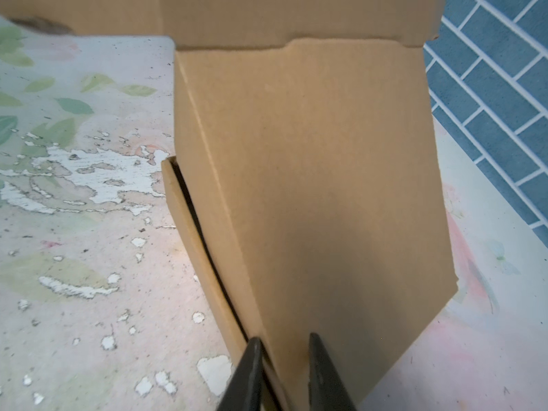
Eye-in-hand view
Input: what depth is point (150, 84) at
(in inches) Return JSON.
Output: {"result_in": 9.6}
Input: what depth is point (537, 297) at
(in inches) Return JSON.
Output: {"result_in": 10.3}
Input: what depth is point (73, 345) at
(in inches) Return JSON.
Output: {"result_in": 5.0}
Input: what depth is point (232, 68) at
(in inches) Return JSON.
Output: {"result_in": 3.3}
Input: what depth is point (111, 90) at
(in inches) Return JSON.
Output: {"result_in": 8.8}
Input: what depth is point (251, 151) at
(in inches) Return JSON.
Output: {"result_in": 3.4}
